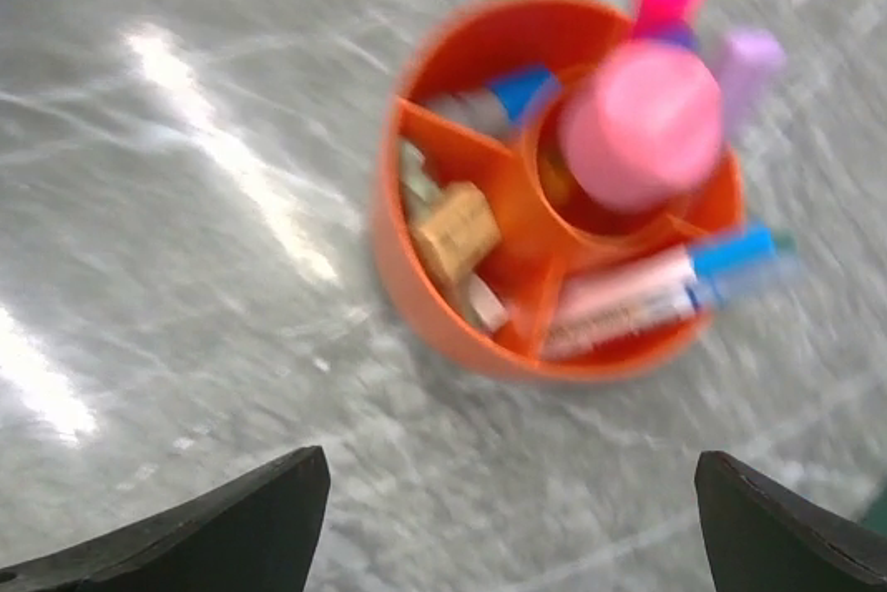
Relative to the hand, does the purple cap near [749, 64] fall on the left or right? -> I'd say right.
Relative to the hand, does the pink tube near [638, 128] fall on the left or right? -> I'd say right.
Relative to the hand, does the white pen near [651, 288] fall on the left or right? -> I'd say right.
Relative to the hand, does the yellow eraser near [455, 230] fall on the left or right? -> I'd say left.
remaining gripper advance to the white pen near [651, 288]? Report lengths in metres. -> About 0.116 meters.
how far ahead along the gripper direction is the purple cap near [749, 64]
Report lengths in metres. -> About 0.150 meters, forward only.
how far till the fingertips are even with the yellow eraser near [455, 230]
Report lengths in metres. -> 0.120 meters.
